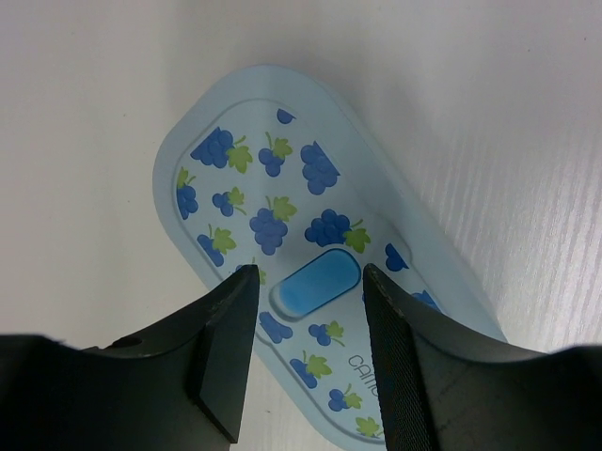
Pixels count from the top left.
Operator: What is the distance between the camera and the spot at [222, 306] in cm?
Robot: 10.0
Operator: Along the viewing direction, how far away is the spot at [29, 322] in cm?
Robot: 31.1
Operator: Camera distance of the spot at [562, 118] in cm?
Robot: 15.5
